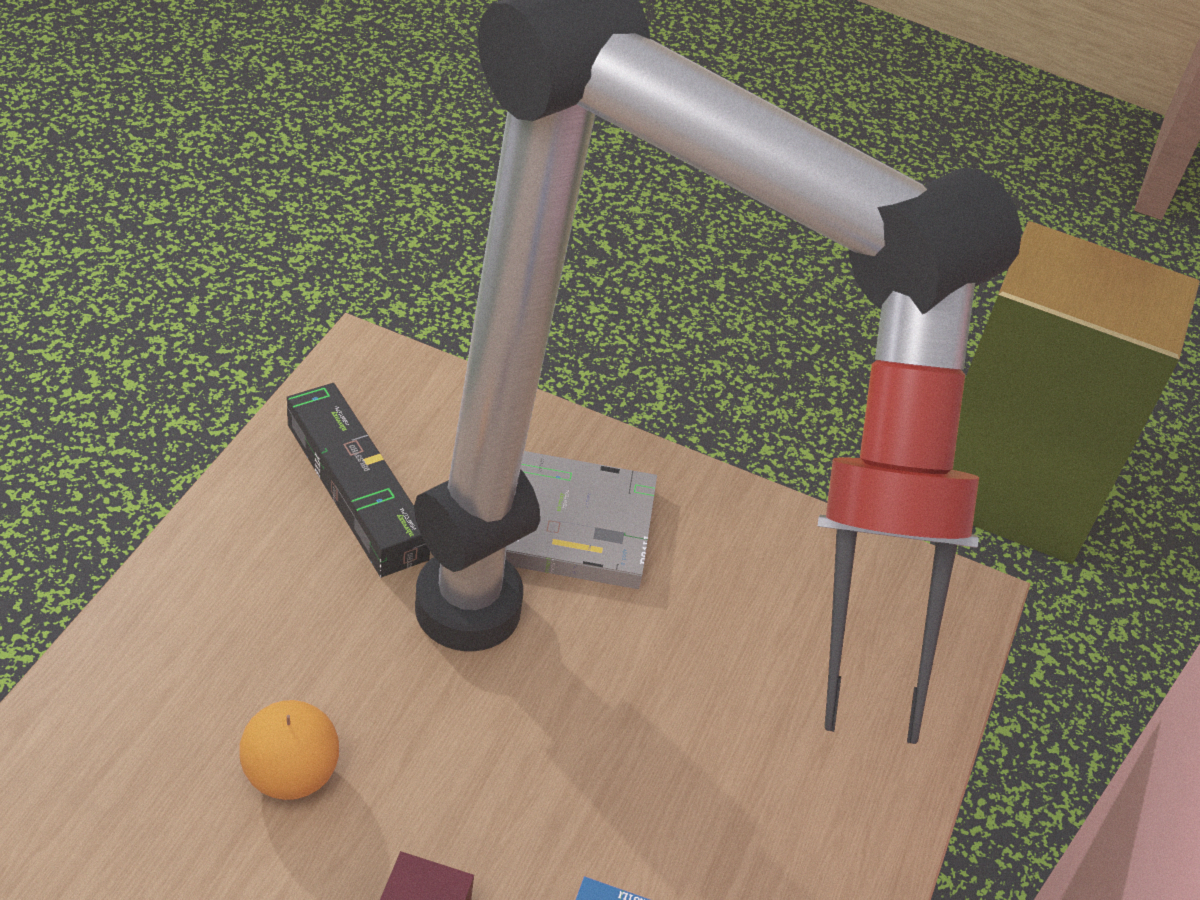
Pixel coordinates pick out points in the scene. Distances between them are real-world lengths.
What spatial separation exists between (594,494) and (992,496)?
1.118 meters

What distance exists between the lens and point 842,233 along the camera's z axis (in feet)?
2.947

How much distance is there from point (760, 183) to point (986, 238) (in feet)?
0.427

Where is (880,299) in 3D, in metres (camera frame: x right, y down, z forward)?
(0.161, -0.086, 0.913)

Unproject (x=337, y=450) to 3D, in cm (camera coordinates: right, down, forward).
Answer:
(-22.7, 0.0, 137.5)

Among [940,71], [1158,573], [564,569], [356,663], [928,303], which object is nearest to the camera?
[928,303]

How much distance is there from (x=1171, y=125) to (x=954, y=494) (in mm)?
2281

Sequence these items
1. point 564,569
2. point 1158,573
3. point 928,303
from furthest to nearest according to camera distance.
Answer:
point 1158,573
point 564,569
point 928,303

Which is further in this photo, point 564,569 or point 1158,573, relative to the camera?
point 1158,573

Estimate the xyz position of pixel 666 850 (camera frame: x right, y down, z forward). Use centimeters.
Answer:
(5.0, 29.9, 118.8)

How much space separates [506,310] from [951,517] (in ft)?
1.046

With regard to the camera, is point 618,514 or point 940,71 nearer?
point 618,514

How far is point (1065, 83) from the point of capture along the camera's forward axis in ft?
10.912

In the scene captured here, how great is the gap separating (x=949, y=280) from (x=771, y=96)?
236.5 cm

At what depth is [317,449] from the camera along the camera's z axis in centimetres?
138.0

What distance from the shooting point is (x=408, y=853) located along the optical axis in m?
1.161

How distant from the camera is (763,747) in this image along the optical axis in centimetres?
126.2

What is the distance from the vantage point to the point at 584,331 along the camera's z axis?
261.1 cm

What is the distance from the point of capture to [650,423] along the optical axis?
2.481 metres

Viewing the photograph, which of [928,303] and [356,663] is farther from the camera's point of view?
[356,663]

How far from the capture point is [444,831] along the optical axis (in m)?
1.177

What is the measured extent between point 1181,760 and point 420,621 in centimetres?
62.6

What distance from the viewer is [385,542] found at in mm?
1311
